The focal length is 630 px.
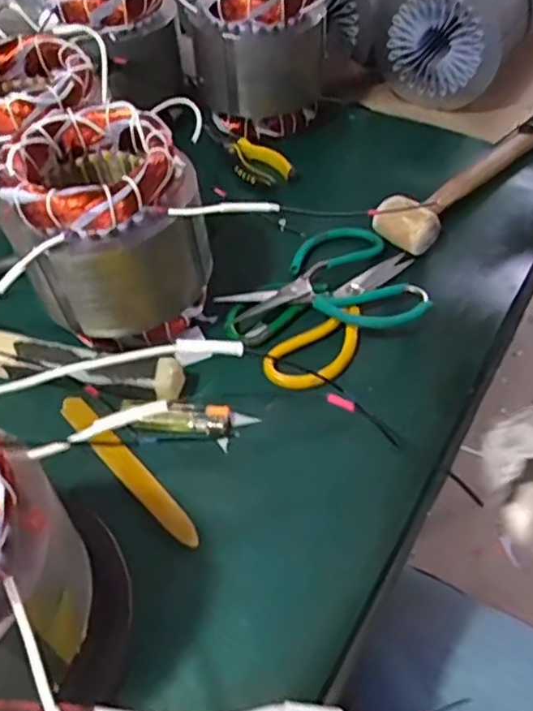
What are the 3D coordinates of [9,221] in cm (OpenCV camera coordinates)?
(-19.2, -10.0, 47.2)

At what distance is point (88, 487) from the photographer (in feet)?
1.519

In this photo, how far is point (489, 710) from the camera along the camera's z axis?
0.531 m

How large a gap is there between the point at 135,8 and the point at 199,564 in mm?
573

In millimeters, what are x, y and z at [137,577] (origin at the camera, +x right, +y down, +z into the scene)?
(-85, 147, 423)

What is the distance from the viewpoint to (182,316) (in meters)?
0.556

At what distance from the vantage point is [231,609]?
414mm

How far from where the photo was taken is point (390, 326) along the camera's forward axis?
1.739ft

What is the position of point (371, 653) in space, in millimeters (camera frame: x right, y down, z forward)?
(100, 280, 597)

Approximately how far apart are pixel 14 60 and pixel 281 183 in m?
0.290

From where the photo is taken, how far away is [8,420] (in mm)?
510

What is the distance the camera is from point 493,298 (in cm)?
56.7

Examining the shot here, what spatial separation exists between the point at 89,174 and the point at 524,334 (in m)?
1.309

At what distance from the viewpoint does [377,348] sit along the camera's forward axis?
1.775 ft

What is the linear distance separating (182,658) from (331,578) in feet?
0.346

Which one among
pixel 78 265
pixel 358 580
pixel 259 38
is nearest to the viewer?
pixel 358 580

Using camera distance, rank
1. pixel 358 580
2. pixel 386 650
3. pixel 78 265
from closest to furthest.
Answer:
1. pixel 358 580
2. pixel 78 265
3. pixel 386 650

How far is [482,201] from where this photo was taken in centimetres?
62.5

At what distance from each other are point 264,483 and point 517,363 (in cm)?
119.4

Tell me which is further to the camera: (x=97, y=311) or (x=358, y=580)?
(x=97, y=311)

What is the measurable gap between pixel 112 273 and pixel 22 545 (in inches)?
8.73

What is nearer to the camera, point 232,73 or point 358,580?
point 358,580
